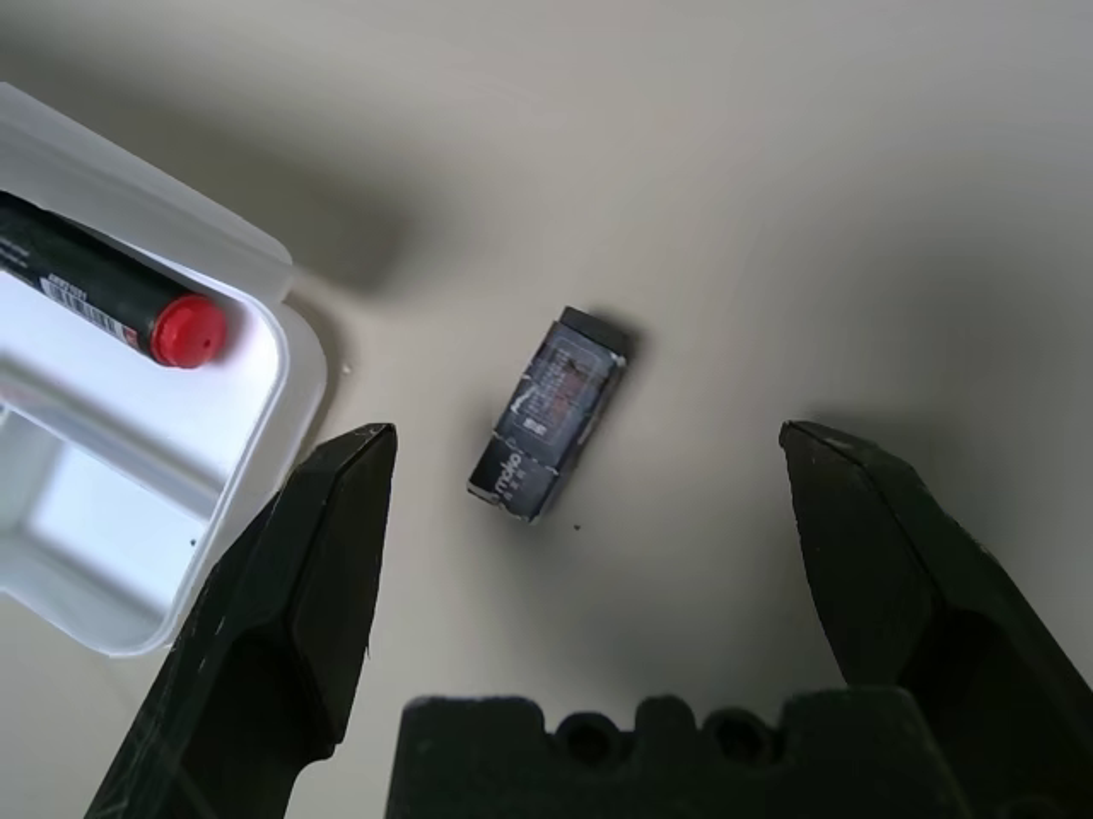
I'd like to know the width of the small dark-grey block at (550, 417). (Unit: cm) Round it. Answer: 2 centimetres
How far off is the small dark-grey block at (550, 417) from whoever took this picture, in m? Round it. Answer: 0.13 metres
